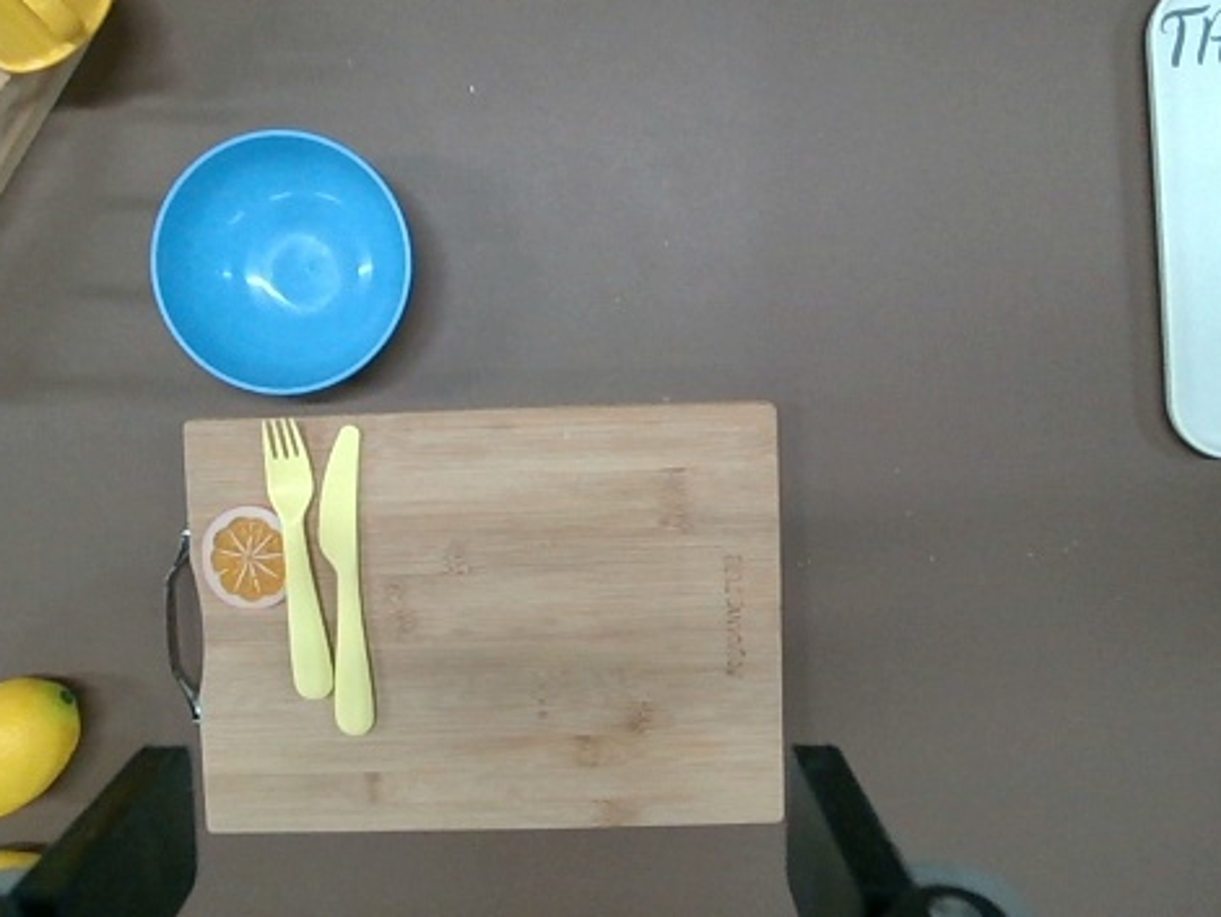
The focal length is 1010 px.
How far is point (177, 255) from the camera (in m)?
0.523
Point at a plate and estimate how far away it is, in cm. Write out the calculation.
Pixel: (279, 248)
Opposite edges: (280, 131), (280, 393)
Apparent size = 393 − 131 = 262 px
Real size ≈ 13.4 cm
Distance = focal length × real size ÷ apparent size = 1010 × 13.4 ÷ 262 = 51.7 cm
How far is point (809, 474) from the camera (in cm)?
56.5
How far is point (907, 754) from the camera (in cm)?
57.2
